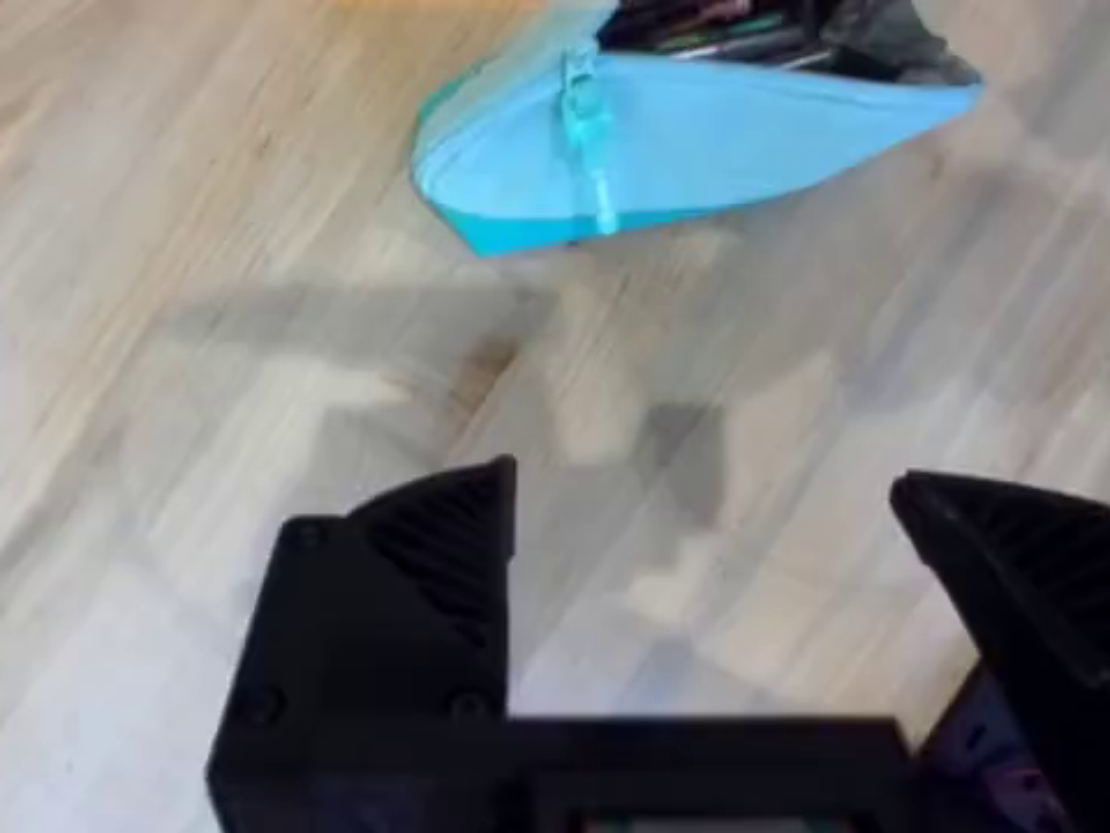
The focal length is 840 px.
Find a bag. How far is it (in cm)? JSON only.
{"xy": [586, 139], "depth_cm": 31.4}
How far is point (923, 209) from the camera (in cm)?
42.3
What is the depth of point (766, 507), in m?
0.414
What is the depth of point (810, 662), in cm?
42.1
